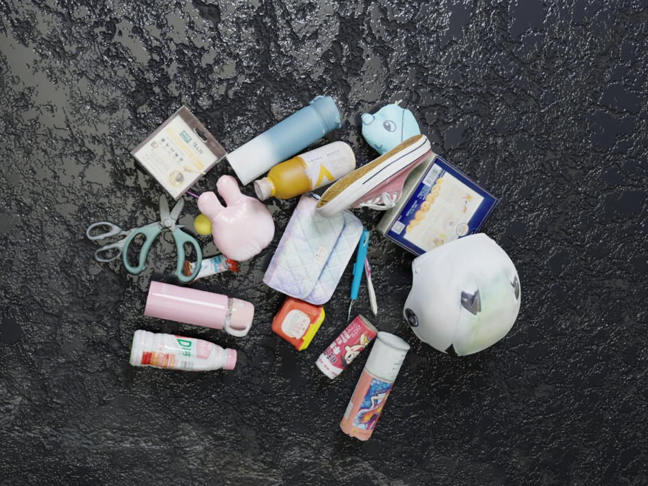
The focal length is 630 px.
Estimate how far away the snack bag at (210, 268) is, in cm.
118.2
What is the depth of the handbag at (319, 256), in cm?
118.3
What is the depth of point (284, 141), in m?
1.10
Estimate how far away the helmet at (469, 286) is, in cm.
119.8
